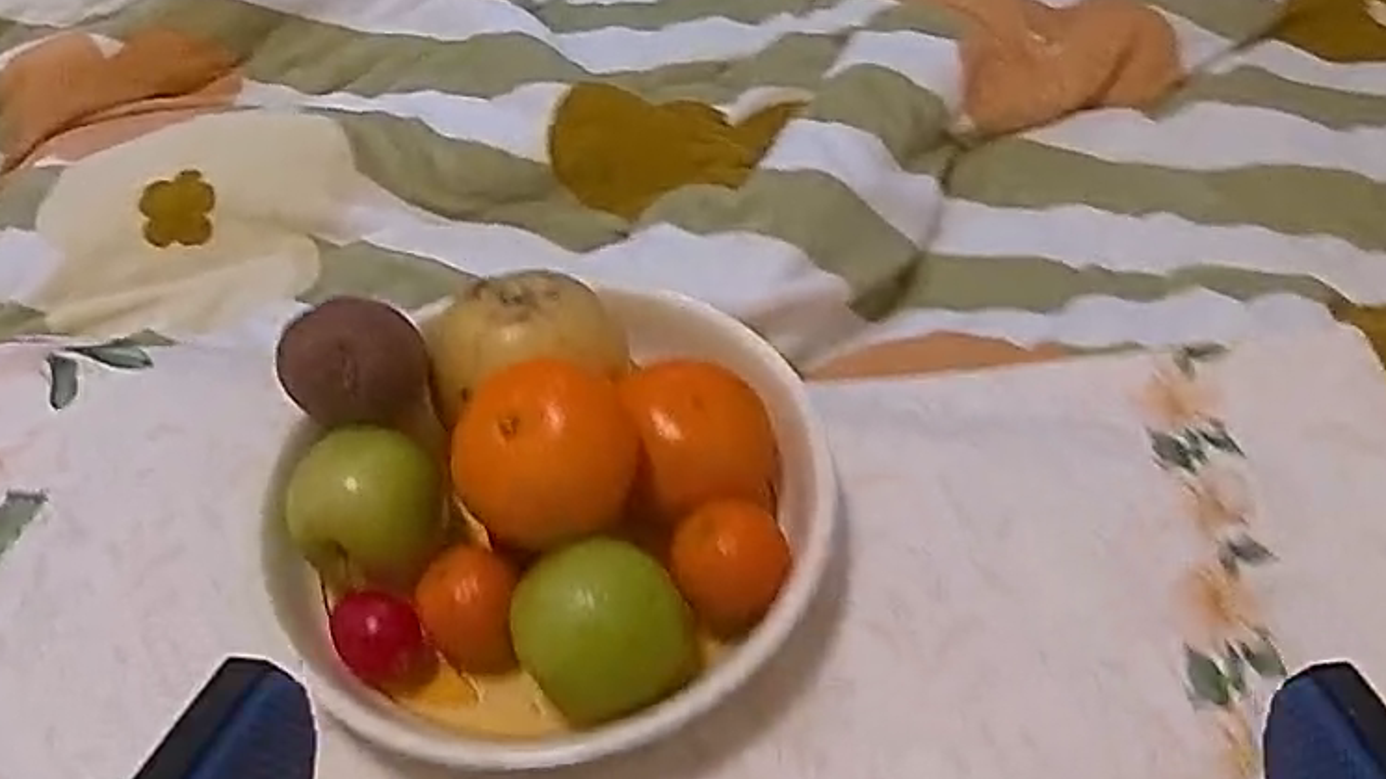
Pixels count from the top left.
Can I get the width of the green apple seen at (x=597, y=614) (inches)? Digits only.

2.0

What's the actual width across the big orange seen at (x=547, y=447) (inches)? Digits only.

2.3

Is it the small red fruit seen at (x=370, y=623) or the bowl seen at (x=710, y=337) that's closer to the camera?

small red fruit

